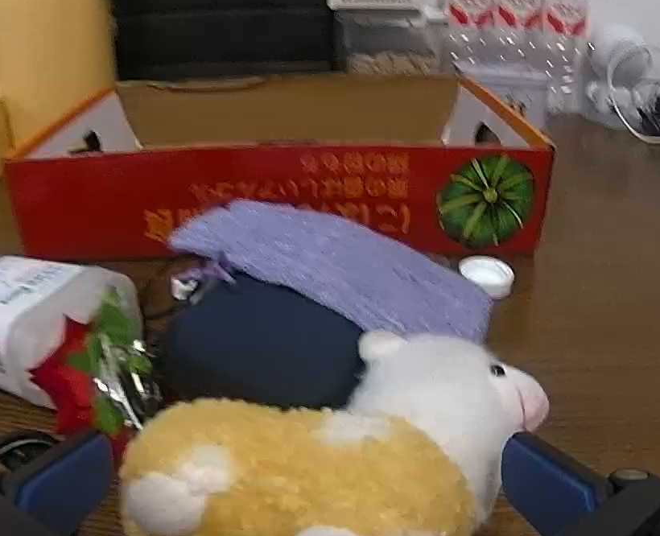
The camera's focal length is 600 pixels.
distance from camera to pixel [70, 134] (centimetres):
41.2
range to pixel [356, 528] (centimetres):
11.9
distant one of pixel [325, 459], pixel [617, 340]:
pixel [617, 340]
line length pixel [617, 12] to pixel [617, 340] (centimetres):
60.5
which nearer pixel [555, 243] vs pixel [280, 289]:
pixel [280, 289]
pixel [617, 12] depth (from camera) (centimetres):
68.6
